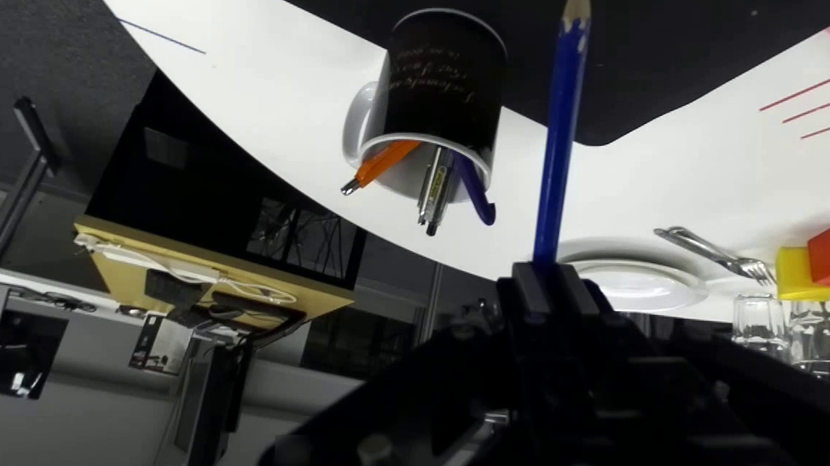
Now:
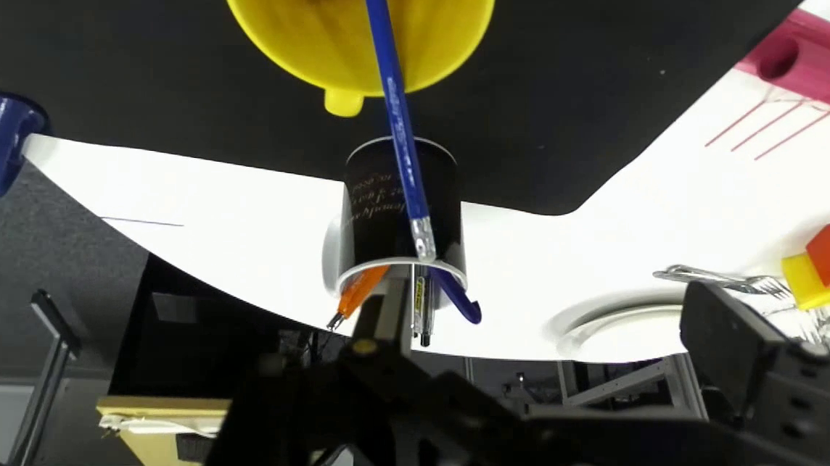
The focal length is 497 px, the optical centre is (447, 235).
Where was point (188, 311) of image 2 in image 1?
[178, 155]
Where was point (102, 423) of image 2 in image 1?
[77, 240]
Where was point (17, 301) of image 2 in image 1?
[0, 102]
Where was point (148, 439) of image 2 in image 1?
[119, 267]
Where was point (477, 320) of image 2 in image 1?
[489, 222]
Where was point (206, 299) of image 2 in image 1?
[199, 148]
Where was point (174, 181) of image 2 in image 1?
out of view
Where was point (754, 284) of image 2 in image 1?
[743, 265]
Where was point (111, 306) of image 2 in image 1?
[96, 133]
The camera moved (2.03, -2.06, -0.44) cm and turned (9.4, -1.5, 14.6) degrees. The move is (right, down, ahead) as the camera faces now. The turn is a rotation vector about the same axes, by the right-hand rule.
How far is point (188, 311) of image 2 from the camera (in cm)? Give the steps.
Same point in image 1: (178, 155)
Lens distortion: small
Corrected for the turn = (178, 155) rotated by (-9.4, 1.5, -14.6) degrees = (194, 304)
Disparity in y = 304 - 311 = -7 px, too small to triangulate
Depth ≈ 133.1 cm
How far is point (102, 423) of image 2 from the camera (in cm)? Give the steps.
Same point in image 1: (77, 240)
Lens distortion: small
Corrected for the turn = (77, 240) rotated by (-9.4, 1.5, -14.6) degrees = (109, 414)
Disparity in y = 414 - 423 = -9 px, too small to triangulate
Depth ≈ 106.0 cm
